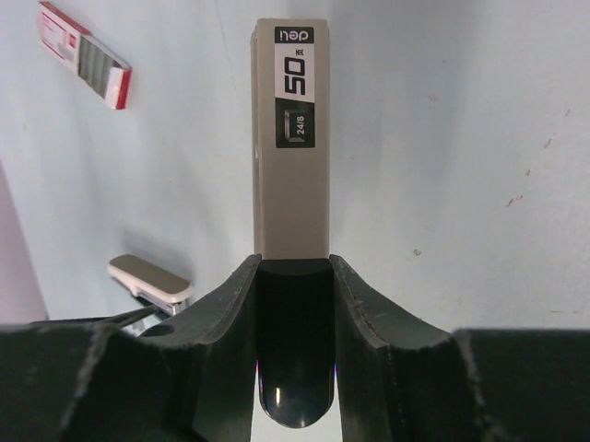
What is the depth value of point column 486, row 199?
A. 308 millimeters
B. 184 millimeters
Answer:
B. 184 millimeters
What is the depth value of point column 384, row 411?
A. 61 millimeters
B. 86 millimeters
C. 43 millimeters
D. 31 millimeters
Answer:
A. 61 millimeters
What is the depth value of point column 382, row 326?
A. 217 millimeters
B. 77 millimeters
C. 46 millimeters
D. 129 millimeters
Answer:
B. 77 millimeters
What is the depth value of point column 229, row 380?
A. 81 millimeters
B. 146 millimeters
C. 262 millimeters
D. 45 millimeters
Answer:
A. 81 millimeters
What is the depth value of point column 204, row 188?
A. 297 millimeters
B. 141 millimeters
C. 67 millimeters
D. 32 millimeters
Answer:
A. 297 millimeters
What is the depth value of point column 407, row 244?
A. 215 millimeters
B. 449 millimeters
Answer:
A. 215 millimeters
